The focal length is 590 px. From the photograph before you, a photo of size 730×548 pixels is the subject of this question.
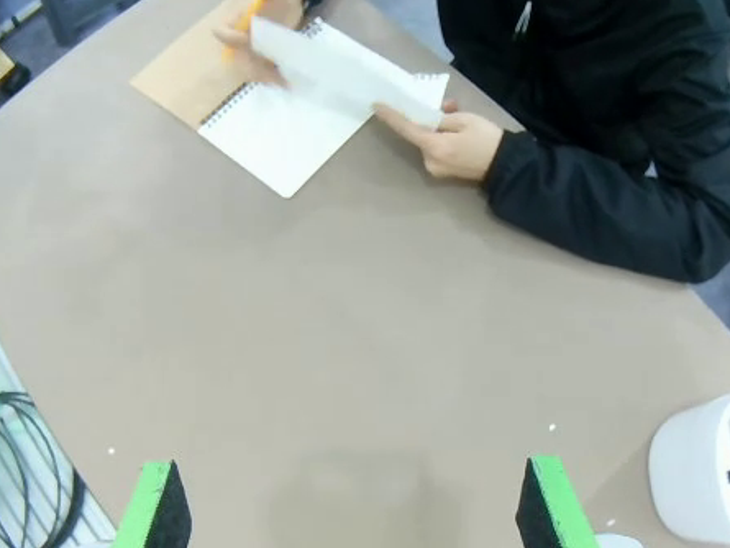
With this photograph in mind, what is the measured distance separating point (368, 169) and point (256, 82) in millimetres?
180

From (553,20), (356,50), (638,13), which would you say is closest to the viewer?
(638,13)

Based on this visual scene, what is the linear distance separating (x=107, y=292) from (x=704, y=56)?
653 mm

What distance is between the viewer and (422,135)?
576mm

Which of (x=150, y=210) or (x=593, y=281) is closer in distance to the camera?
(x=593, y=281)

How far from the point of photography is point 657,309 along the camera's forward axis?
22.15 inches

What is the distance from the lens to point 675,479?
0.448 m

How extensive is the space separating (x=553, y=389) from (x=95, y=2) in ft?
6.934

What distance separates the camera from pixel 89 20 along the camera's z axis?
6.355 feet

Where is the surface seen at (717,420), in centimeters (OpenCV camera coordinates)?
(27.4, 11.0, 39.7)

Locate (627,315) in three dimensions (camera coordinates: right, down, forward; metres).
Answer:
(0.264, 0.039, 0.561)

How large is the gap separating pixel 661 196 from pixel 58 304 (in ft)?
2.090

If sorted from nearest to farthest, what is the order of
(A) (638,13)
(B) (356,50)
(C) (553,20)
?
(A) (638,13), (C) (553,20), (B) (356,50)

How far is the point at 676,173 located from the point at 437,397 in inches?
13.12

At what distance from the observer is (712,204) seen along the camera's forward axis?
1.740 ft

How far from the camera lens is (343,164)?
2.068 ft

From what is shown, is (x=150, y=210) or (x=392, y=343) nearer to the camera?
(x=392, y=343)

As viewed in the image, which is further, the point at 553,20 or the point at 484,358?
the point at 553,20

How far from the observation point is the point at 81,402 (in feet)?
1.798

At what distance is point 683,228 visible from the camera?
0.533m

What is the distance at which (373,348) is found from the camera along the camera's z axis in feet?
1.833

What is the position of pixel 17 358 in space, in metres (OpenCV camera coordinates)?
(-0.378, 0.082, 0.566)

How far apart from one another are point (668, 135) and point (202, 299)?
499 millimetres
